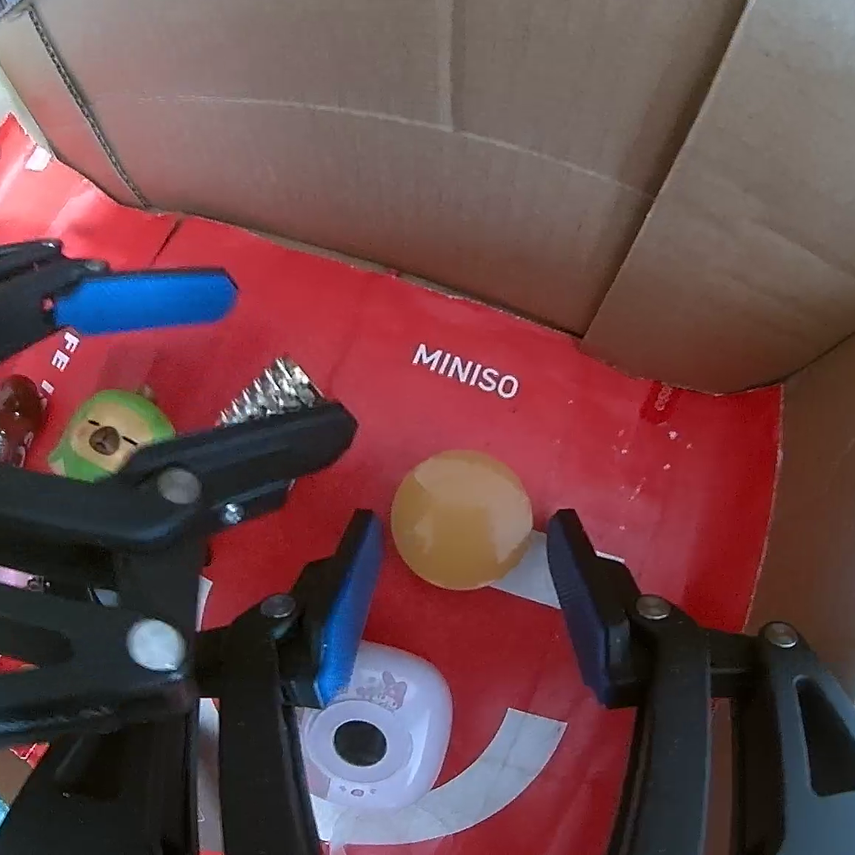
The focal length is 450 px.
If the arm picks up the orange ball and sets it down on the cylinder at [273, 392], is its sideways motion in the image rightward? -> no
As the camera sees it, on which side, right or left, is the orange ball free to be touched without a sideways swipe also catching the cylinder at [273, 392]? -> right
